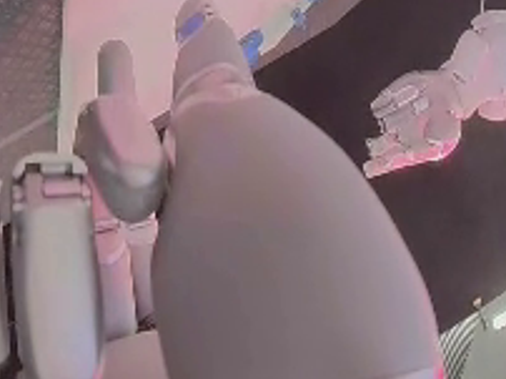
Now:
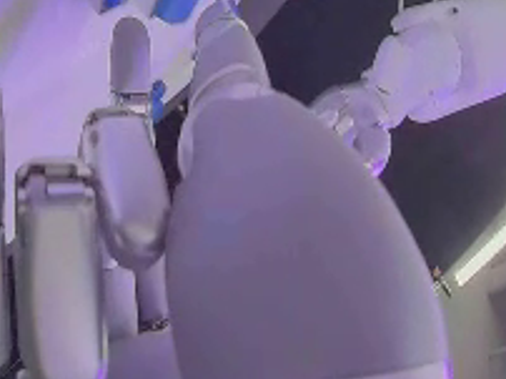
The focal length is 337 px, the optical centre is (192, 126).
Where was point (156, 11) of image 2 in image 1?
out of view
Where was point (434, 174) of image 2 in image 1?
[490, 195]
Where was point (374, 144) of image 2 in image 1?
[445, 129]
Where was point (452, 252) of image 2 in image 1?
[496, 279]
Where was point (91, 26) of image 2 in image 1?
out of view
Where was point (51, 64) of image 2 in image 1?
out of view
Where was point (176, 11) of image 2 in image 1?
out of view
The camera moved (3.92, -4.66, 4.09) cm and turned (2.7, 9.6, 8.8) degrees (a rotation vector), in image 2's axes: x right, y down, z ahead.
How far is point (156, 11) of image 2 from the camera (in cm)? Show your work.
Match in image 1: out of view, so can't triangulate
Estimated depth ~ 17.8 cm
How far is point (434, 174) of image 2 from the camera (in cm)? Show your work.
Match in image 1: (490, 195)
Lens distortion: too large to triangulate
Estimated depth ~ 97.4 cm
